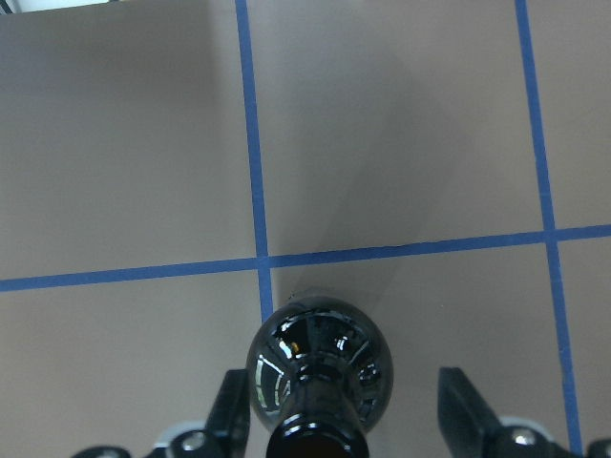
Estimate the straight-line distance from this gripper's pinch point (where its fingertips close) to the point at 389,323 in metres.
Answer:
0.212

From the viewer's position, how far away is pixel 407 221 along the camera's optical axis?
0.370 m

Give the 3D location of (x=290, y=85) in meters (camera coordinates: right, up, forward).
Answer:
(-0.016, 0.123, 0.378)

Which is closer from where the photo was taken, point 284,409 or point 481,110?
point 284,409

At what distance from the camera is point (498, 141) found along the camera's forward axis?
37.4 cm

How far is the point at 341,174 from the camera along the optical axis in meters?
0.373

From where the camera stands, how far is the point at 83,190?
1.227 feet

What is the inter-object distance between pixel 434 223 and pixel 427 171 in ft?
0.147

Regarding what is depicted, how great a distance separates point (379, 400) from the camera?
21.2 centimetres

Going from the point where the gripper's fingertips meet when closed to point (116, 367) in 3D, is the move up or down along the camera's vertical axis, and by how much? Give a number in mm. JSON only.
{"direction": "down", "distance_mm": 57}

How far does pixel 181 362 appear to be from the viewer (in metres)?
0.364

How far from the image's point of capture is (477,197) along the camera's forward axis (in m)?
0.371

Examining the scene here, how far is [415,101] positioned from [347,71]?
0.064 meters

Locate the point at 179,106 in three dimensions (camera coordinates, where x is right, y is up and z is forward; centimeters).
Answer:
(-11.2, 10.4, 37.8)

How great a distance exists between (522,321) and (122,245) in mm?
338

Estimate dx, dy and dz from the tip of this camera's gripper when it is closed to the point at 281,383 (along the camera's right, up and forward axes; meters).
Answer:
(-0.024, -0.010, 0.035)

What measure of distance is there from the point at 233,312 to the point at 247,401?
22.1 cm

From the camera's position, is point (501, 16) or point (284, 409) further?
point (501, 16)

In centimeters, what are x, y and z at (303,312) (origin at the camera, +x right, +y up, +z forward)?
(-0.3, -4.0, 21.2)

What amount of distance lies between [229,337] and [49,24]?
31.3 centimetres

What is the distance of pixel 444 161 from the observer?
0.373 metres

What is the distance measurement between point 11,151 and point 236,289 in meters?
0.227

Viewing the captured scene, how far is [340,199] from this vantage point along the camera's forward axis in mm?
372

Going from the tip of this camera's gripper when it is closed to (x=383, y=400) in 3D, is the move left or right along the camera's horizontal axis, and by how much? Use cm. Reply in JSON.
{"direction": "right", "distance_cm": 2.4}
